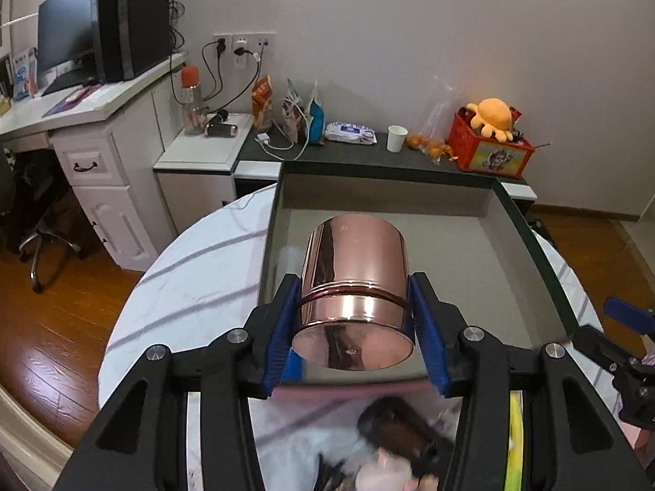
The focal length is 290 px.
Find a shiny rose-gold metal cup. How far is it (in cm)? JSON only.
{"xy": [355, 321], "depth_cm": 8.2}
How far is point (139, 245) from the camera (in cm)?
80.8
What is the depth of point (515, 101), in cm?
108.5
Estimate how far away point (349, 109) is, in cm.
110.3
